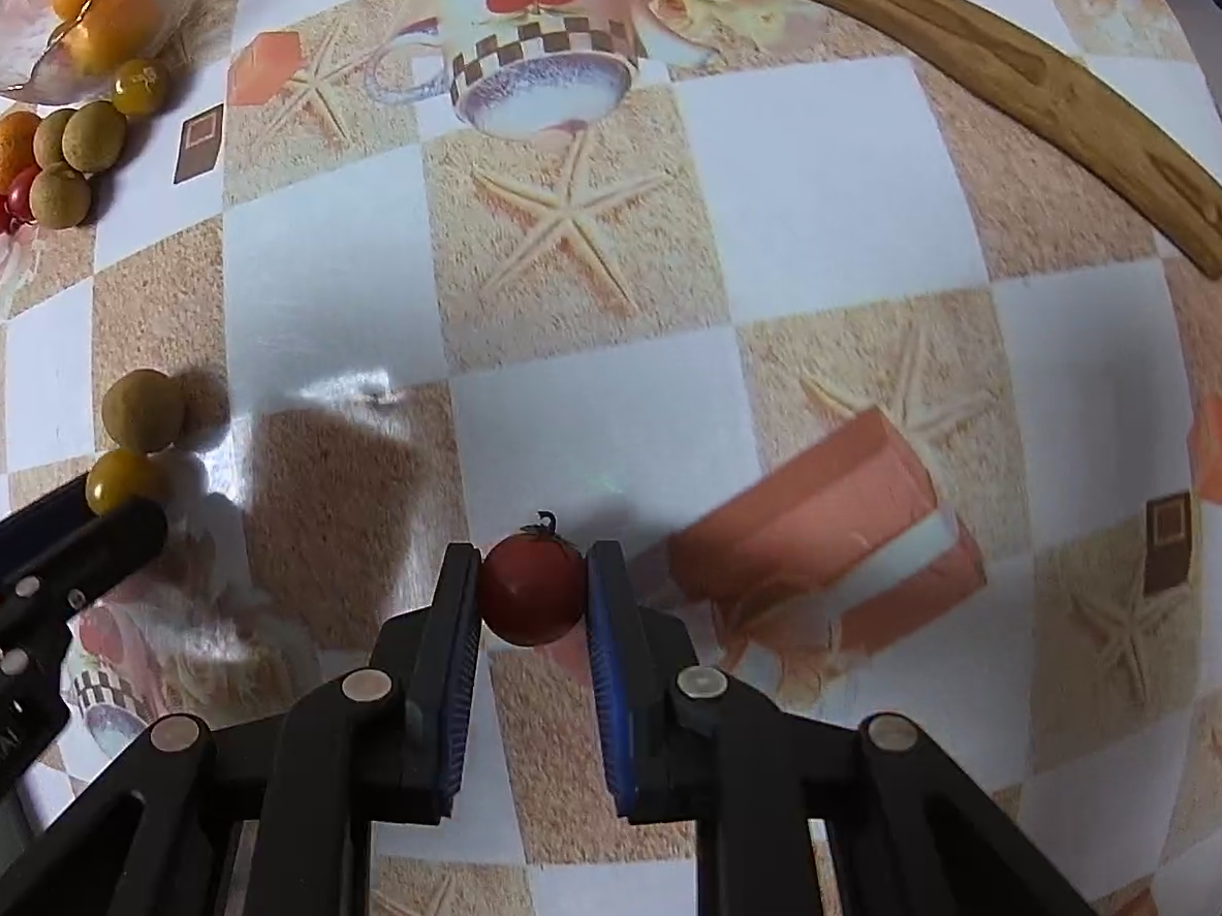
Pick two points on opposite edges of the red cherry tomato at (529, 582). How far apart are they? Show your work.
Real size ≈ 2.2 cm
Endpoints: (499, 541), (566, 634)
Apparent size = √((566 − 499)² + (634 − 541)²) = 115 px
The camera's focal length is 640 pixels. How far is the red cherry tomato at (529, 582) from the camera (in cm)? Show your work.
Depth = focal length × real size ÷ apparent size = 640 × 2.2 ÷ 115 = 12.2 cm
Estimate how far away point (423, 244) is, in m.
0.18
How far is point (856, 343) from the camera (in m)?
0.15
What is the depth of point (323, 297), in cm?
19.0
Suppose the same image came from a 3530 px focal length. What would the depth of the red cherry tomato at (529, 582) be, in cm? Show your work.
Depth = focal length × real size ÷ apparent size = 3530 × 2.2 ÷ 115 = 67.5 cm
